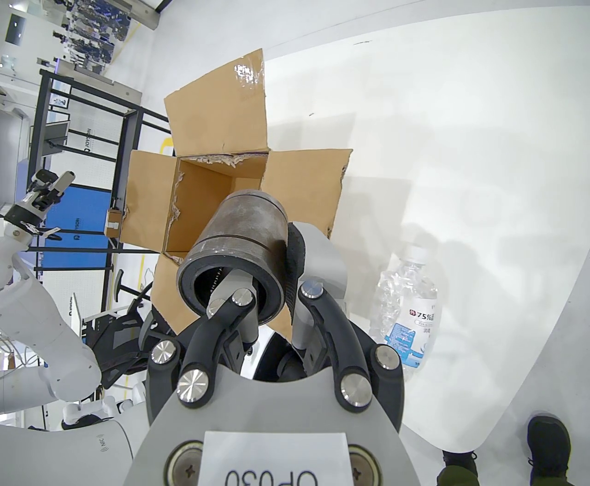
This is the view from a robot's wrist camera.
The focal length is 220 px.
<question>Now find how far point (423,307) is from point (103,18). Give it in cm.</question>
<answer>551.5 centimetres.</answer>
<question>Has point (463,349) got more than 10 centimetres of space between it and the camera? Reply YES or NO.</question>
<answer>YES.</answer>
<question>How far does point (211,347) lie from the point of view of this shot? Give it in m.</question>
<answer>0.070 metres.</answer>
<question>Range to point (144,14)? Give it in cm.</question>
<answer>291.3 centimetres.</answer>
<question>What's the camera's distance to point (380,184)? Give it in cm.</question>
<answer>34.8 centimetres.</answer>
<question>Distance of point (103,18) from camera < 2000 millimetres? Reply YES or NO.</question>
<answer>NO.</answer>
